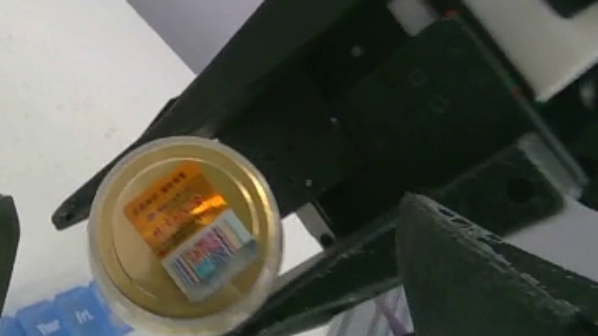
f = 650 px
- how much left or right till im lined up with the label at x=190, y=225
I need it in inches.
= 0.1 to the left
